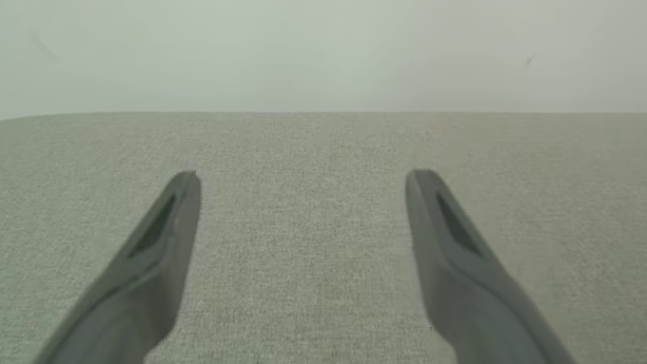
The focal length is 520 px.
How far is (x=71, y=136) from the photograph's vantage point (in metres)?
0.435

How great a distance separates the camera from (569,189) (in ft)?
1.156

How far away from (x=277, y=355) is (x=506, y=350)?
17.9 cm

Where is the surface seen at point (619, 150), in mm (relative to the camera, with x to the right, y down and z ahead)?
(233, -25, 409)

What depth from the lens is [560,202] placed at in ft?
1.109

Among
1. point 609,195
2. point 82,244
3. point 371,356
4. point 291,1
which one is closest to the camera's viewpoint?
point 371,356

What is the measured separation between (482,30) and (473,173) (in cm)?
31.9

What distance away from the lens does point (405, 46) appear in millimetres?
627

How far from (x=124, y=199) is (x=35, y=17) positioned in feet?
1.295

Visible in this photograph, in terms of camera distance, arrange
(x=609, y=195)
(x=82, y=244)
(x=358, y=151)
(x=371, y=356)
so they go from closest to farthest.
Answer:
1. (x=371, y=356)
2. (x=82, y=244)
3. (x=609, y=195)
4. (x=358, y=151)

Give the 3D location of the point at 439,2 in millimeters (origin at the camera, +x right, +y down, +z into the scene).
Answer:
(137, -212, 603)

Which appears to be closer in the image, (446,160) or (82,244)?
(82,244)

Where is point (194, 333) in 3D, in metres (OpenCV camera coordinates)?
(-0.063, 0.073, 0.246)

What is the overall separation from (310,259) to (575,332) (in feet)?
0.449

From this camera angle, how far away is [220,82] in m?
0.642

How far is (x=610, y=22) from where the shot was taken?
2.027 feet

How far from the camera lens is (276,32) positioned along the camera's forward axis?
24.20 inches

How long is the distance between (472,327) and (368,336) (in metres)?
0.171

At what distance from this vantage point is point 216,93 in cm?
64.8

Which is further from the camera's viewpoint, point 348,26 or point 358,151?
point 348,26

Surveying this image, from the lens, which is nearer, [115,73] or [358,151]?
[358,151]

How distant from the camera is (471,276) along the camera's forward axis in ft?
0.276

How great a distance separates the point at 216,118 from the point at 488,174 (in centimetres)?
24.2
